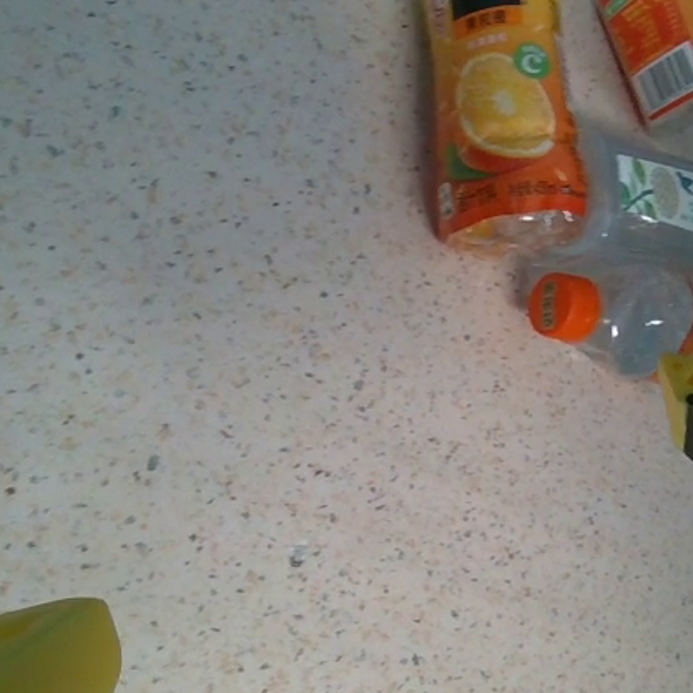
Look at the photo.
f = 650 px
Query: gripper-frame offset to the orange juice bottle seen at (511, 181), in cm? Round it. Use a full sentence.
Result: In the tool frame, the orange juice bottle seen at (511, 181) is offset from the fingertips by 3 centimetres right, 3 centimetres up and 19 centimetres forward.
